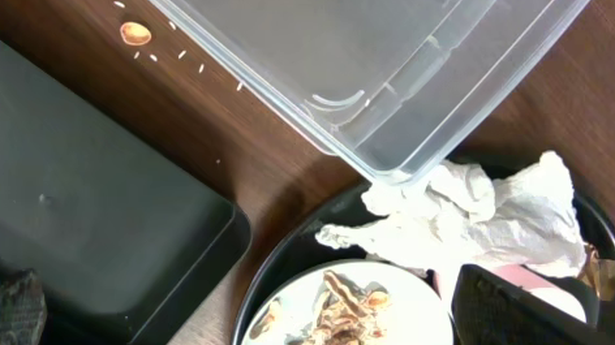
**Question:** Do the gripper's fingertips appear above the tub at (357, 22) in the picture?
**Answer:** No.

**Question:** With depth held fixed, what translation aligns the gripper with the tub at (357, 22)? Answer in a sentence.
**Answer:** The gripper is lined up with the tub at (357, 22) once it moves 7.6 centimeters right and 1.3 centimeters up.

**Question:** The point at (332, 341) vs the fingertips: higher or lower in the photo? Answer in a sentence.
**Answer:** In the photo, the point at (332, 341) appears lower than the fingertips.

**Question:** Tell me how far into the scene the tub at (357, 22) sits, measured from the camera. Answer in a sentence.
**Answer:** The estimated depth of the tub at (357, 22) from the camera is 31.0 centimeters.

